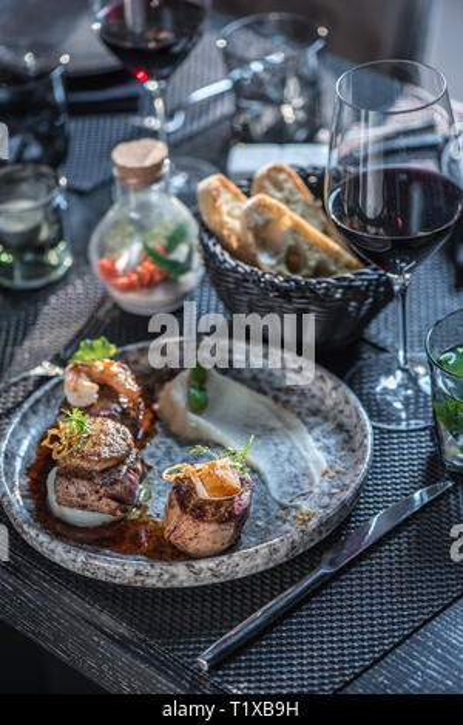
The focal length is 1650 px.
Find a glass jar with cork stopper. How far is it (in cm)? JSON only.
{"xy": [145, 235], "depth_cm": 136.9}
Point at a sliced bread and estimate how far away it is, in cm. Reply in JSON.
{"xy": [290, 241], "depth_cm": 129.8}
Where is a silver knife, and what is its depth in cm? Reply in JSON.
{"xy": [320, 574], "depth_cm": 113.7}
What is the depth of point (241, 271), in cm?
127.1
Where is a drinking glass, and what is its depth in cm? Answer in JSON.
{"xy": [275, 76], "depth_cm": 155.1}
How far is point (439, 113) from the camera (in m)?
1.180
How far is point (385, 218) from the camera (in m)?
1.175
